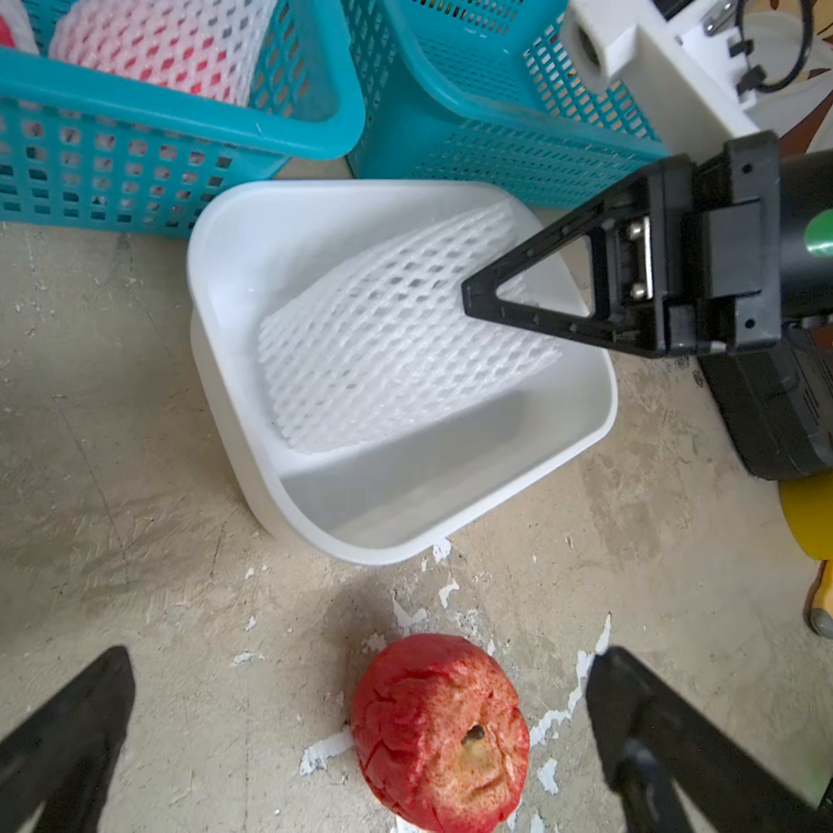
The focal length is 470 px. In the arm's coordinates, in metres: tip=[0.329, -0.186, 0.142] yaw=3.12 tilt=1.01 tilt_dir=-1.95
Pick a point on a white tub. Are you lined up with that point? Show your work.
White tub: pixel (388, 506)
Spot straight below the gripper: (218, 662)
Error right in the image ≈ 0.082 m
Error up in the image ≈ 0.072 m
Image right, in the arm's axes = (cos(yaw), sin(yaw)) = (cos(3.12), sin(3.12)) = (-1.000, 0.022)
Image up, in the arm's axes = (-sin(yaw), cos(yaw)) = (-0.022, -1.000)
Move = error right × image right + error up × image up = 0.082 × (-1.000, 0.022) + 0.072 × (-0.022, -1.000) = (-0.084, -0.070) m
New position = tip + move = (0.329, -0.186) + (-0.084, -0.070) = (0.245, -0.256) m
Length of the move = √((-0.084)² + (-0.070)²) = 0.109 m
Lined up (within 0.02 m)? 0.109 ≥ 0.02, so no
